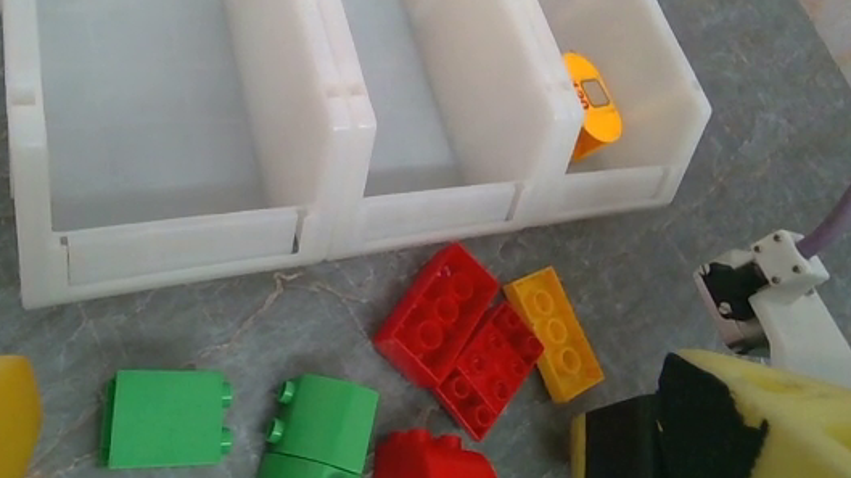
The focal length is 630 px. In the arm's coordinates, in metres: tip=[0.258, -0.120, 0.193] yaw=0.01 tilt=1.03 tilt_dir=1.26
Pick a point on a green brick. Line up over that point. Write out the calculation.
Green brick: at (322, 424)
Spot straight below the gripper: (144, 446)
Gap right in the image: about 0.068 m
Gap up in the image: about 0.009 m
Image right, in the arm's axes = (cos(yaw), sin(yaw)) = (cos(0.01), sin(0.01)) = (1.000, 0.010)
Image up, in the arm's axes = (-sin(yaw), cos(yaw)) = (-0.010, 1.000)
Move = gap right * image right + gap up * image up = 0.068 * (1.000, 0.010) + 0.009 * (-0.010, 1.000) = (0.068, 0.010) m
Target = tip + move = (0.258, -0.120) + (0.068, 0.010) = (0.326, -0.110) m
Length of the move = sqrt(0.068^2 + 0.010^2) = 0.069 m
Lined up already (within 0.02 m)? 0.069 >= 0.02, so no
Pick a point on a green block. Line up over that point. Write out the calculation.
Green block: at (161, 414)
Spot straight below the gripper: (144, 446)
Gap right in the image: about 0.004 m
Gap up in the image: about 0.010 m
Image right, in the arm's axes = (cos(yaw), sin(yaw)) = (cos(0.01), sin(0.01)) = (1.000, 0.010)
Image up, in the arm's axes = (-sin(yaw), cos(yaw)) = (-0.010, 1.000)
Move = gap right * image right + gap up * image up = 0.004 * (1.000, 0.010) + 0.010 * (-0.010, 1.000) = (0.004, 0.010) m
Target = tip + move = (0.258, -0.120) + (0.004, 0.010) = (0.262, -0.110) m
Length of the move = sqrt(0.004^2 + 0.010^2) = 0.011 m
Lined up already (within 0.02 m)? 0.011 < 0.02, so yes
